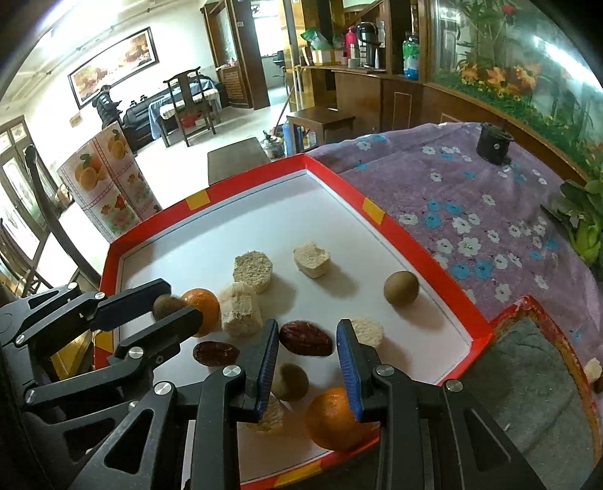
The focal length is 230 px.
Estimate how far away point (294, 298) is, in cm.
16.3
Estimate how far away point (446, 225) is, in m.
0.199
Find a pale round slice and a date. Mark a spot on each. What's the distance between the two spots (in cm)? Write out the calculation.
Pale round slice: pixel (252, 266), depth: about 16.2 cm
Date: pixel (300, 337), depth: about 11.6 cm
Gap in the image plane: about 5.1 cm
Depth gap = 16.2 - 11.6 = 4.6 cm
Distance = sqrt(gap in the image plane^2 + depth gap^2) = sqrt(5.1^2 + 4.6^2) = 6.9 cm
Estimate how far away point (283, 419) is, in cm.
11.5
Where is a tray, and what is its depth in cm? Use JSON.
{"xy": [277, 206], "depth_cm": 22.9}
